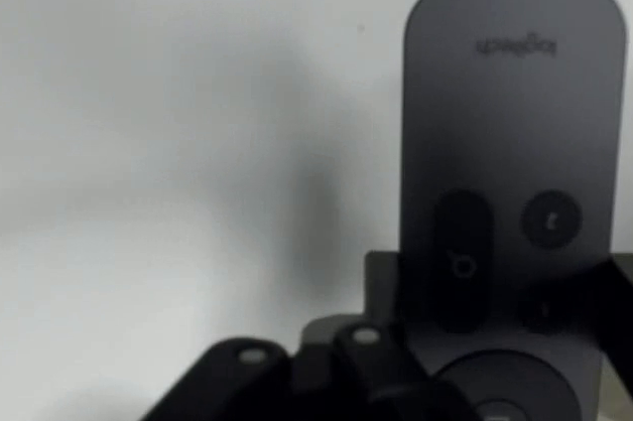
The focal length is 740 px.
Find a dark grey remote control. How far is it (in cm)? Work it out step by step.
Location: (515, 42)
Edge pixels: (400, 220), (611, 226)
Span in the image = √((611 − 400)² + (226 − 220)²) = 211 px
Actual span ≈ 4.6 cm
Depth = focal length × actual span / span in the image = 740 × 4.6 / 211 = 16.1 cm
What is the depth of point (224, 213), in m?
0.27
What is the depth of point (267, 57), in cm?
27.7
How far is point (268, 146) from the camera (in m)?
0.28
